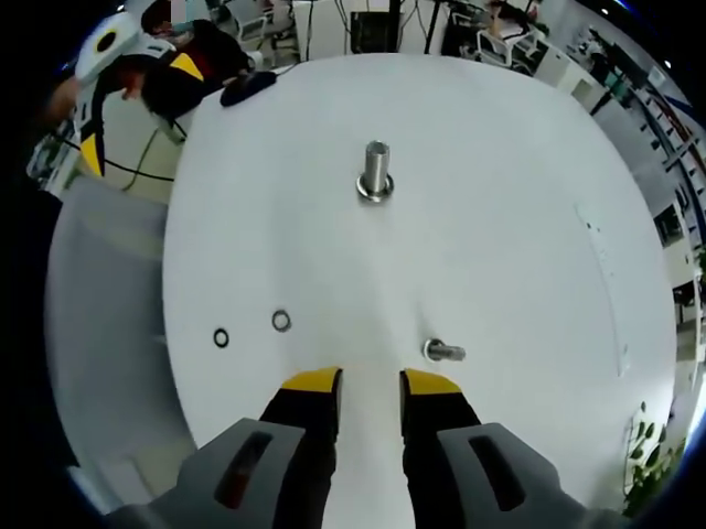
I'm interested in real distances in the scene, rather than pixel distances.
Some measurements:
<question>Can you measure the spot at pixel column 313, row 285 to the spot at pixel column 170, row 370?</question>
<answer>Around 19.6 centimetres, point to point.</answer>
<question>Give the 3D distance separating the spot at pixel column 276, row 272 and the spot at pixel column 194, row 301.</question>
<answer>Around 9.9 centimetres.</answer>
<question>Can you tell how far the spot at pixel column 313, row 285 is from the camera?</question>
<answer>Maybe 20.2 centimetres.</answer>
